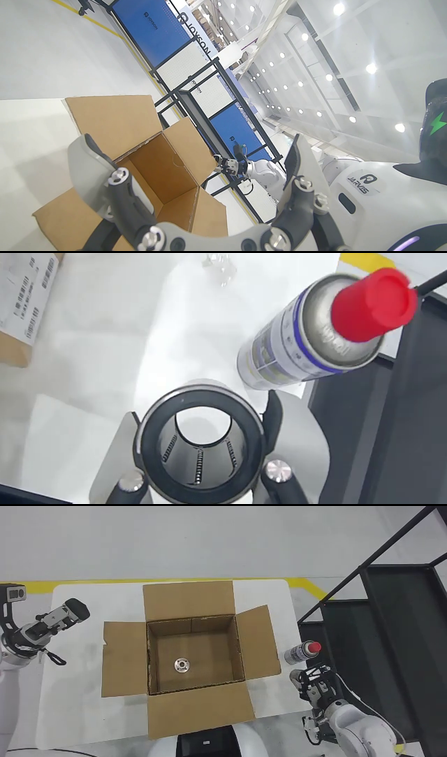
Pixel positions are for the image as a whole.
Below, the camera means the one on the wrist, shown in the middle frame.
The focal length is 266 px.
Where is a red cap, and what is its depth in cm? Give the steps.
Pixel: (372, 304)
Endpoints: (359, 280), (386, 333)
Apparent size = sqrt((386 - 359)^2 + (333 - 280)^2) = 59 px
Real size ≈ 3.1 cm
Distance = focal length * real size / apparent size = 266 * 3.1 / 59 = 14.0 cm
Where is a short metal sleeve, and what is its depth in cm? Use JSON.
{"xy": [202, 450], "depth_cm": 13.6}
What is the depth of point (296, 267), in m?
0.321
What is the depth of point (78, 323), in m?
0.301
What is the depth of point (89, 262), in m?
0.301
